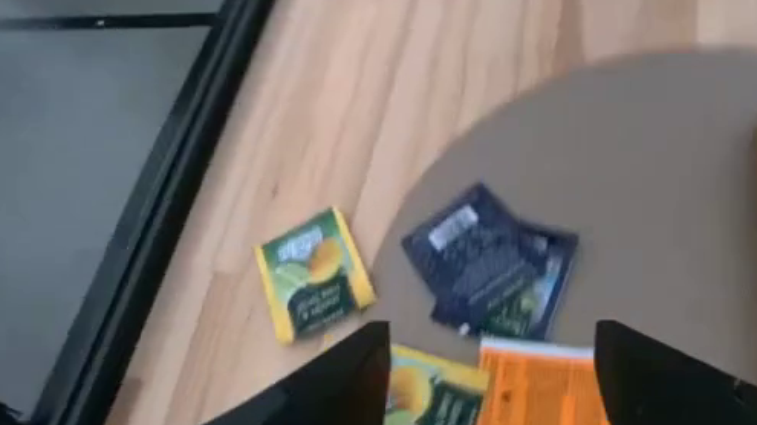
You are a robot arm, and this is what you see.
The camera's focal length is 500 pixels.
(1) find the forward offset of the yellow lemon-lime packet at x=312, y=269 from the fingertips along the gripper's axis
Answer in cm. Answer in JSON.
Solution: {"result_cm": 19.4}
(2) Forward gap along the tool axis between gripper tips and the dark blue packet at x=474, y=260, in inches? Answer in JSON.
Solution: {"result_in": 6.9}
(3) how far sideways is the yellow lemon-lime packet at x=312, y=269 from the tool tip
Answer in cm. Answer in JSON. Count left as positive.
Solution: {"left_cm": 9.8}
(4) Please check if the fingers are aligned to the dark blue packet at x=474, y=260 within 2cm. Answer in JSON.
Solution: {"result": false}
